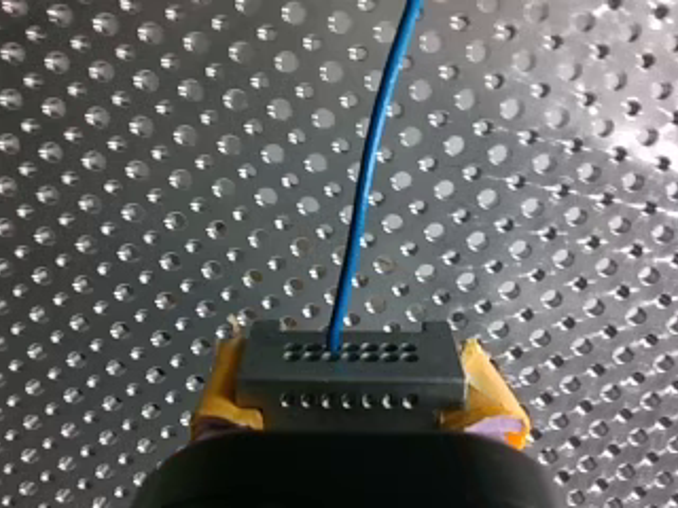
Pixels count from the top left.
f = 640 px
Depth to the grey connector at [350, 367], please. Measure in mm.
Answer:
Around 118 millimeters.
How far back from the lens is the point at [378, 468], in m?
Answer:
Around 0.077 meters.
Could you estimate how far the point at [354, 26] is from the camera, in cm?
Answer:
Around 27.7 centimeters.
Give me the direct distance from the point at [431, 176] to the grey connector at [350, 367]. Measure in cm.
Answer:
Around 18.5 centimeters.
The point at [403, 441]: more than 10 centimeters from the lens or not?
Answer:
No.
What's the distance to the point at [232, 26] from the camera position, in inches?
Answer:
Around 11.0 inches.
